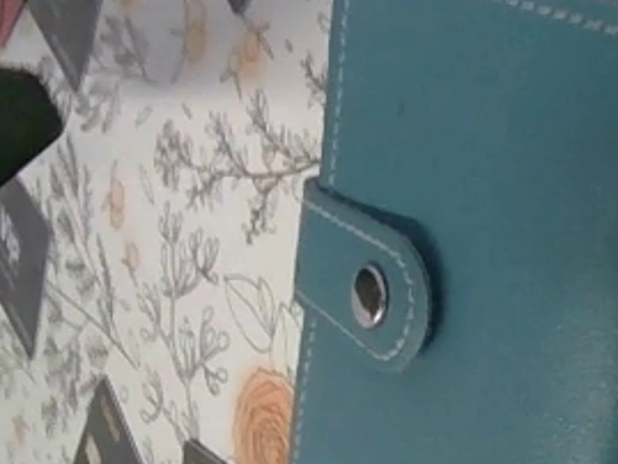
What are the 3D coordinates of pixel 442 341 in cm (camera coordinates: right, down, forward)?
(2.0, 1.6, 14.5)

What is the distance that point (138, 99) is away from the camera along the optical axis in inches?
11.42

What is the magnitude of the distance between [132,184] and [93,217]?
0.032 metres

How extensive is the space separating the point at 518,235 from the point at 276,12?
11.1cm

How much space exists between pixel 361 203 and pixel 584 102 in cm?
5.0

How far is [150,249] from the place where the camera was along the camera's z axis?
28.8 centimetres

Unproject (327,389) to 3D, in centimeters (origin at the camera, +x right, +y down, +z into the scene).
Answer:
(0.4, 2.7, 17.4)

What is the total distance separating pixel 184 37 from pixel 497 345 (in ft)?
0.507

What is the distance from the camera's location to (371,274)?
15.4cm

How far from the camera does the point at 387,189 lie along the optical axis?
0.154 m

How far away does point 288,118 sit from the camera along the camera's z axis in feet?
0.721

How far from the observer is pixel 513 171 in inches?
5.09

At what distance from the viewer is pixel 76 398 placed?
343mm

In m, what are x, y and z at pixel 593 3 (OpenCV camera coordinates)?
(0.035, -0.028, 0.117)

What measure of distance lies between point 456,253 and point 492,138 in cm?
1.9

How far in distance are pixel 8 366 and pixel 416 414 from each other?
0.286 m

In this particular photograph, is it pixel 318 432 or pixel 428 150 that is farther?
pixel 318 432

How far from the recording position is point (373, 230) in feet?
0.504

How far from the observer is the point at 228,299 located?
0.812ft
